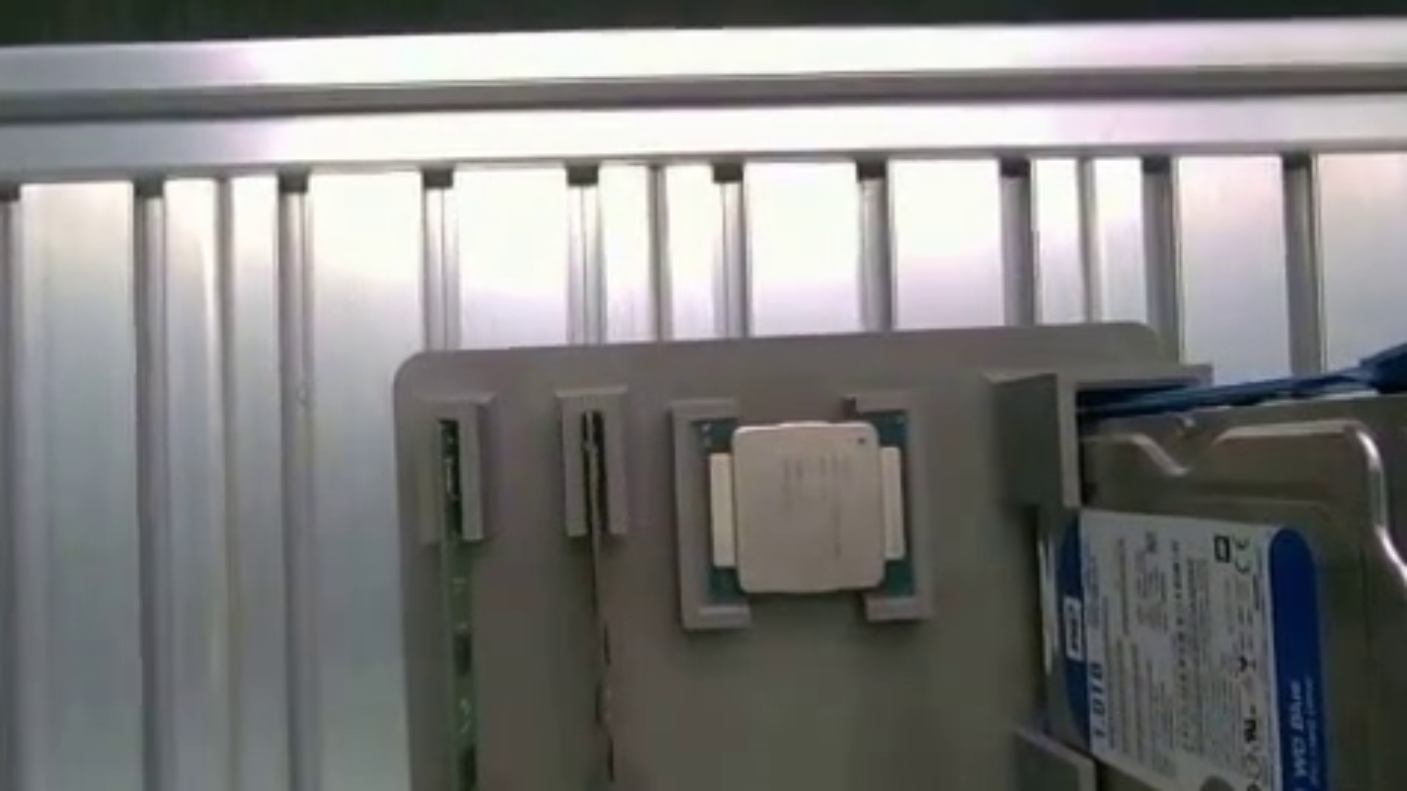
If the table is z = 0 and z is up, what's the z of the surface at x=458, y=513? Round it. About 3 cm
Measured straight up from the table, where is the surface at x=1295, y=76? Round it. About 0 cm
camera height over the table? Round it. About 32 cm
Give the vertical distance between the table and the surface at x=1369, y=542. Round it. About 14 cm
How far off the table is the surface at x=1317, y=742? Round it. About 12 cm
